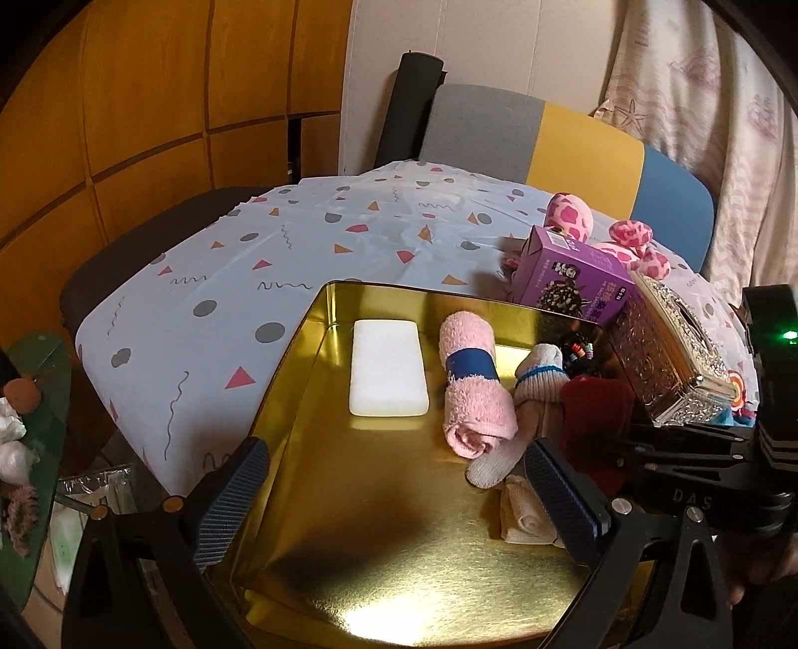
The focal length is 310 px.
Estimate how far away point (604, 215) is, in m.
0.67
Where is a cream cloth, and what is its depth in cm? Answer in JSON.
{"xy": [524, 519], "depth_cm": 14.9}
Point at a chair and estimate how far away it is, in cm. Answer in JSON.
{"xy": [574, 140], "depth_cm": 67.3}
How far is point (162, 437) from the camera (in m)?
0.19
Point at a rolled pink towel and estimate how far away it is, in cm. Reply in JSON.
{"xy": [474, 385], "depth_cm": 20.4}
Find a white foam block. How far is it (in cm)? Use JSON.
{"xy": [387, 375], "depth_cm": 22.6}
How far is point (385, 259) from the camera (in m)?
0.38
